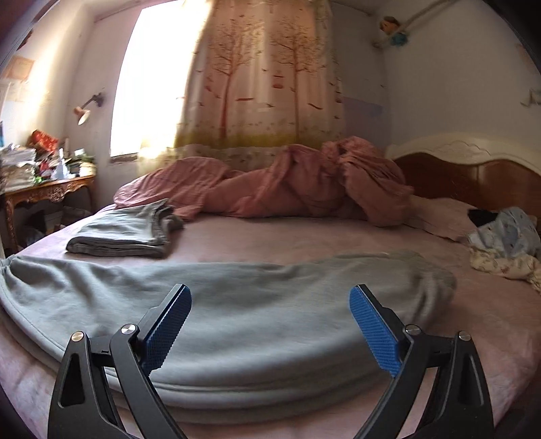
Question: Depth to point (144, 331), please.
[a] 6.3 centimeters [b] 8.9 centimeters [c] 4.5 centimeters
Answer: a

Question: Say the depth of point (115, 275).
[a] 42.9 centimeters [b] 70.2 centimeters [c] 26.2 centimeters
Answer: c

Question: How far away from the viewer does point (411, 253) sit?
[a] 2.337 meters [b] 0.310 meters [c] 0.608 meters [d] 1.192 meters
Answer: b

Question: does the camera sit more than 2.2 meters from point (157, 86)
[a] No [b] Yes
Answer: a

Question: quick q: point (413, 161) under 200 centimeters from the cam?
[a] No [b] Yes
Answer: b

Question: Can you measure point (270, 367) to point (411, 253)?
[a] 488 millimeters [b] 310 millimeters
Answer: b

